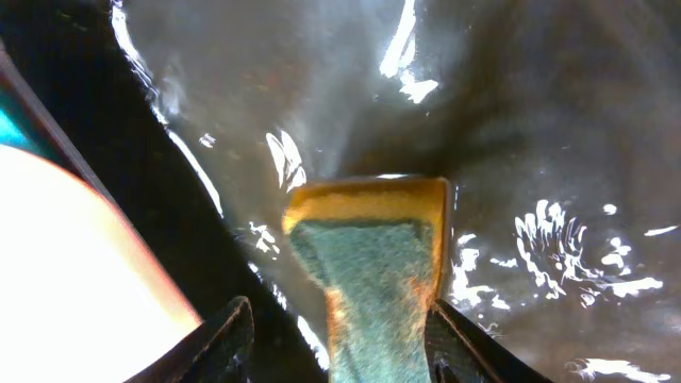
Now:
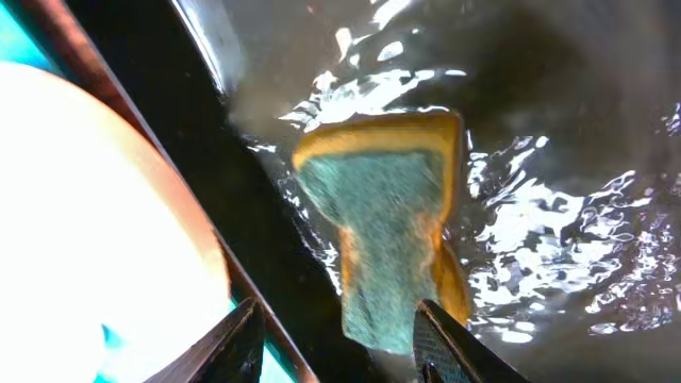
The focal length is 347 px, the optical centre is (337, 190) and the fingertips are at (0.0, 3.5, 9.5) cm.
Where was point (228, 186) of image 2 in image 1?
[200, 262]
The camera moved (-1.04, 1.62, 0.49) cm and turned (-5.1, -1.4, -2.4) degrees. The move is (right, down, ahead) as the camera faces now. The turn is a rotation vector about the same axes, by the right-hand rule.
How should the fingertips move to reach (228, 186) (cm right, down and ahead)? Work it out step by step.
In image 1: (200, 262)
Lens distortion: small
With the camera's turn undone = (200, 262) rotated by (5.1, 1.4, 2.4) degrees = (209, 224)
Shift in y = 224 - 186 = 38 px
Pixels from centre = 224 - 190 = 34 px
Depth = (focal length * move down - pixels from centre * move ahead) / shift = (347 * 1.62 - 34 * 0.49) / 38 = (562.14 - 16.66) / 38 = 545.48 / 38 = 14.4 cm
Right of the camera = (x - centre x) * depth / focal length = (228 - 337) * 14.4 / 347 = -4.5 cm
Down from the camera = (y - centre y) * depth / focal length = (186 - 190) * 14.4 / 347 = -0.2 cm
From the fingertips = (right, down, depth) - fingertips = (-4.5, -0.2, 14.4) - (0.0, 3.5, 9.5) = (-4.5, -3.7, 4.9) cm
Between the fingers? no
